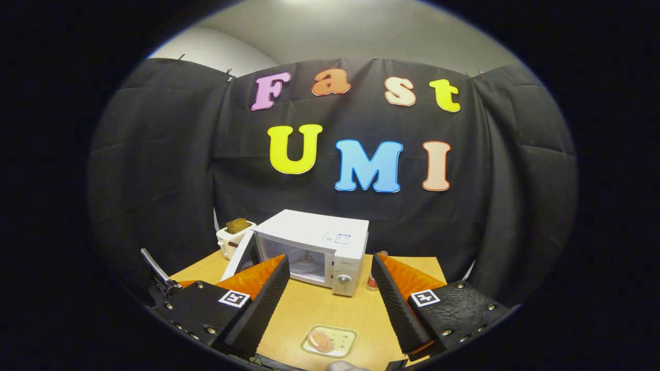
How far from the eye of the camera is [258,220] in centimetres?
102.8

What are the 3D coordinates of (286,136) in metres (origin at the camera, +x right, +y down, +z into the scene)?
(-0.258, -0.345, 0.895)

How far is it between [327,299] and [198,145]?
4.283 ft

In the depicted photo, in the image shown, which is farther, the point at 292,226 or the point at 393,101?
the point at 393,101

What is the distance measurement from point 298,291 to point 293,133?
90.4 centimetres

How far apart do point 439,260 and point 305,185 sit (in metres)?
1.006

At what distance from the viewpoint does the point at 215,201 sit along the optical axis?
38.14 inches

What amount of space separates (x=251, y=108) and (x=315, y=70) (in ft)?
1.672

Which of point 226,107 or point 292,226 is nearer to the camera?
point 292,226

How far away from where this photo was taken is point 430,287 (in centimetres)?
7.8

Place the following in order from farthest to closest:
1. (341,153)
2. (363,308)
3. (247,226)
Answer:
1. (341,153)
2. (247,226)
3. (363,308)

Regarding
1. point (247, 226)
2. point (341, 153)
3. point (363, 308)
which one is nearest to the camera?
point (363, 308)

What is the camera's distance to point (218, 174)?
954 mm

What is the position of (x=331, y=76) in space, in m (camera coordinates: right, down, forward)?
(0.006, -0.785, 0.795)

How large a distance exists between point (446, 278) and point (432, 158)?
93.2 centimetres

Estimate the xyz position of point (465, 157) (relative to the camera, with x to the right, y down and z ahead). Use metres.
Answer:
(0.768, -0.201, 0.697)

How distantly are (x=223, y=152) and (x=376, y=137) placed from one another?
0.992m

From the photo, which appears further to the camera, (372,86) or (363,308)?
(372,86)

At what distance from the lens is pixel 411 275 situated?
0.330 ft

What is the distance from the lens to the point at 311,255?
591 millimetres

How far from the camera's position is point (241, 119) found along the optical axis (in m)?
0.911

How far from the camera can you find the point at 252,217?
3.379 ft

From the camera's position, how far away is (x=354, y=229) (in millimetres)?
618
